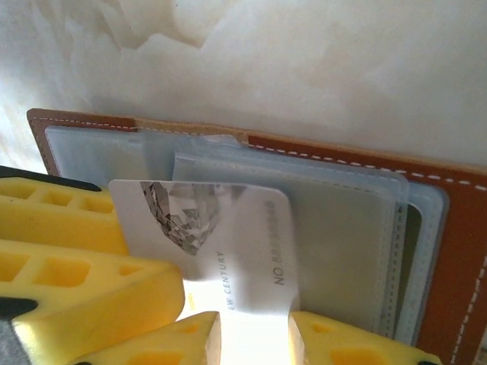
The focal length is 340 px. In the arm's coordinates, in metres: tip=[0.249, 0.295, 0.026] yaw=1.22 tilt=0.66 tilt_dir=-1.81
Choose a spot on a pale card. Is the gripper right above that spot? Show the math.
Pale card: pixel (212, 231)
Where the gripper would land: (261, 320)
Offset right in the image ~ -0.014 m
Offset up in the image ~ 0.026 m
Image right, in the arm's axes = (cos(yaw), sin(yaw)) = (cos(1.22), sin(1.22)) = (0.344, 0.939)
Image up, in the arm's axes = (-sin(yaw), cos(yaw)) = (-0.939, 0.344)
Move = offset right * image right + offset up * image up = -0.014 * (0.344, 0.939) + 0.026 * (-0.939, 0.344) = (-0.029, -0.004) m
Target = tip + move = (0.249, 0.295) + (-0.029, -0.004) = (0.220, 0.291) m
Length of the move = sqrt((-0.029)**2 + (-0.004)**2) = 0.029 m
Lined up (within 0.02 m)? 0.029 >= 0.02, so no
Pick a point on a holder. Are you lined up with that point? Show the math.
Holder: pixel (458, 213)
Where the gripper would land: (261, 320)
Offset right in the image ~ 0.036 m
Offset up in the image ~ 0.044 m
Image right, in the arm's axes = (cos(yaw), sin(yaw)) = (cos(1.22), sin(1.22)) = (0.344, 0.939)
Image up, in the arm's axes = (-sin(yaw), cos(yaw)) = (-0.939, 0.344)
Move = offset right * image right + offset up * image up = 0.036 * (0.344, 0.939) + 0.044 * (-0.939, 0.344) = (-0.029, 0.049) m
Target = tip + move = (0.249, 0.295) + (-0.029, 0.049) = (0.220, 0.344) m
Length of the move = sqrt((-0.029)**2 + 0.049**2) = 0.057 m
Lined up (within 0.02 m)? 0.057 >= 0.02, so no
